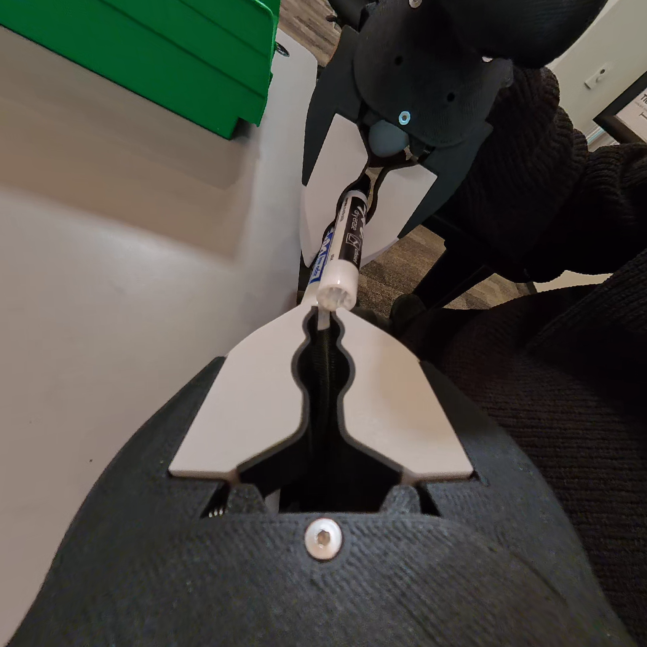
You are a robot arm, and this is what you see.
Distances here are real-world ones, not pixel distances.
1. What's the as-the-crow-flies distance from point (202, 18) to point (162, 323)?
8.2 inches
2. How far is point (58, 475) from where the picture was taken?
4.8 inches
3. how far is it point (58, 475) to point (493, 187)
13.9 inches
4. point (460, 15) further than 8 inches from cam
(Y/N)
N
5. depth of point (493, 187)
10.9 inches
6. Hey, which is nearer the camera, point (558, 377) or point (495, 464)?
Point (495, 464)
